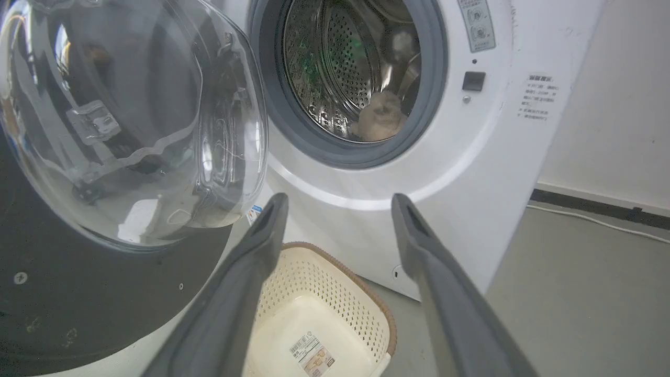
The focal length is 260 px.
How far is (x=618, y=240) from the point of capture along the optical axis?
0.67 meters

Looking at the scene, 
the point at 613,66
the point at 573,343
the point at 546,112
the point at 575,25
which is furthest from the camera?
the point at 613,66

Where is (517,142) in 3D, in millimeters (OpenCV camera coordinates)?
(219, -53, 299)

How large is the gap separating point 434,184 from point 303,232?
0.35 metres

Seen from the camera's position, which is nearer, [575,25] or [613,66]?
[575,25]

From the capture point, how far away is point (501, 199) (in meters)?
0.34

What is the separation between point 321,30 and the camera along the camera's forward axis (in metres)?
0.74

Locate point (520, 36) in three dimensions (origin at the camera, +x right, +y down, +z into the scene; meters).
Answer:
(0.188, -0.152, 0.250)

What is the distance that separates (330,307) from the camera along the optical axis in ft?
1.87

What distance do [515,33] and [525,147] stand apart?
0.13 meters

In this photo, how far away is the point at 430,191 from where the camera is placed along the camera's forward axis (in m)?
0.40

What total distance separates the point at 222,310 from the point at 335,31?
818 millimetres

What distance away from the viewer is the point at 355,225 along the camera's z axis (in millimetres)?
525

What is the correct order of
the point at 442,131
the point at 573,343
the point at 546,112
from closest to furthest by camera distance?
the point at 546,112 < the point at 442,131 < the point at 573,343

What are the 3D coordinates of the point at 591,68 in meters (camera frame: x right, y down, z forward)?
(0.641, -0.293, 0.600)

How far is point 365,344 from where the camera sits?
0.50 metres

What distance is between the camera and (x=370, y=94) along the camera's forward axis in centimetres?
76.7

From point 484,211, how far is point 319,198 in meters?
0.30

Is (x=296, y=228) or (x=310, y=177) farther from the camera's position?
(x=296, y=228)

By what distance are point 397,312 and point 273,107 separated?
1.676 ft

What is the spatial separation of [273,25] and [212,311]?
491 millimetres

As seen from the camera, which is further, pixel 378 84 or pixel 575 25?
pixel 378 84

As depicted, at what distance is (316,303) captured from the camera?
591 mm
